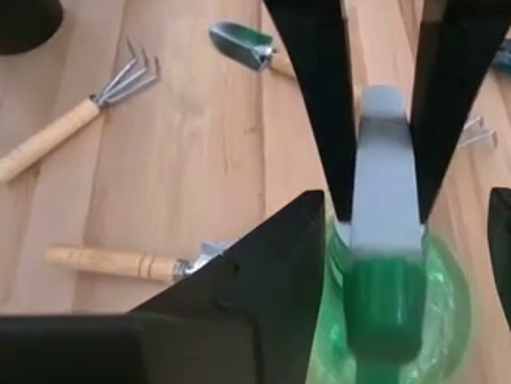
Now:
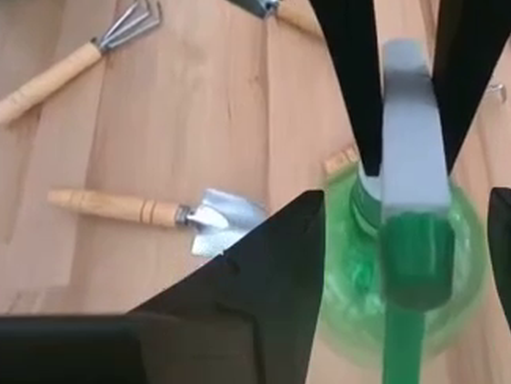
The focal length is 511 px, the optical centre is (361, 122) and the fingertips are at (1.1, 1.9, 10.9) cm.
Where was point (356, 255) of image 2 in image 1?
[332, 312]
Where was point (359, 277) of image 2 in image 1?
[336, 338]
